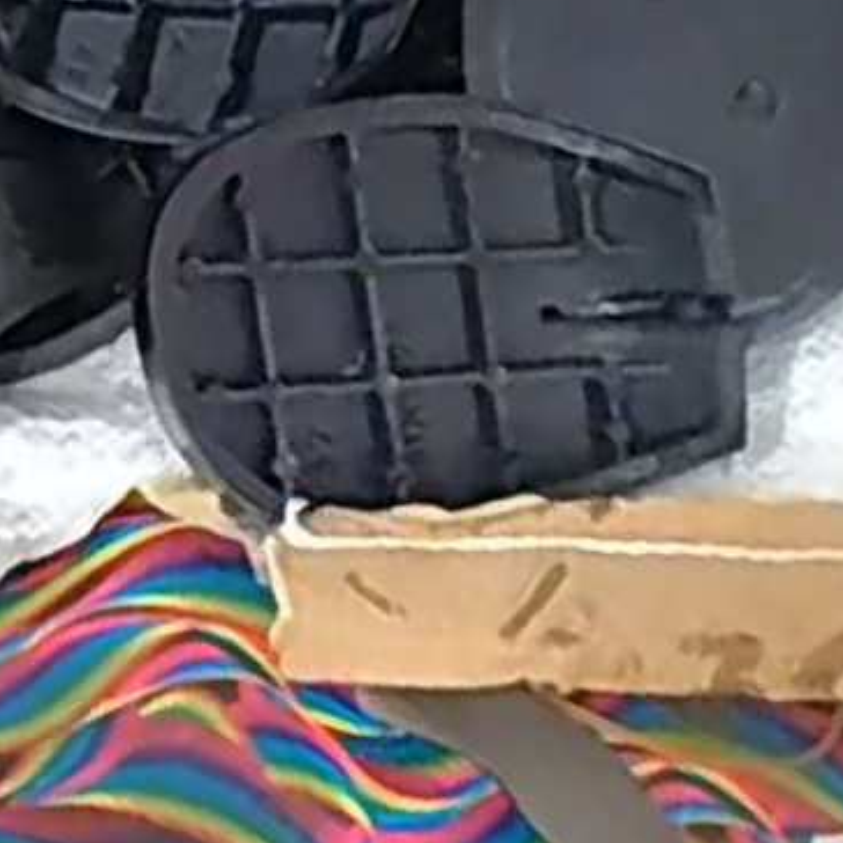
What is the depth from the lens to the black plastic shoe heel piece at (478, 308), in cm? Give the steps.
Edge pixels: (140, 331), (747, 331)
Real span across the line of sight ≈ 12.4 cm
Span in the image = 747 − 140 = 607 px
Focal length ≈ 1830 px
Distance from the camera = focal length × real span ÷ span in the image = 1830 × 12.4 ÷ 607 = 37.4 cm
